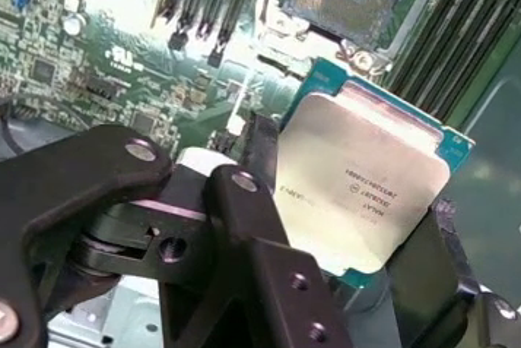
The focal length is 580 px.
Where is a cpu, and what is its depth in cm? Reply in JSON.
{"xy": [369, 171], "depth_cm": 14.2}
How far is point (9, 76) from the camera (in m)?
0.315
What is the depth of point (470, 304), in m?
0.122
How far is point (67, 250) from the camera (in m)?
0.095
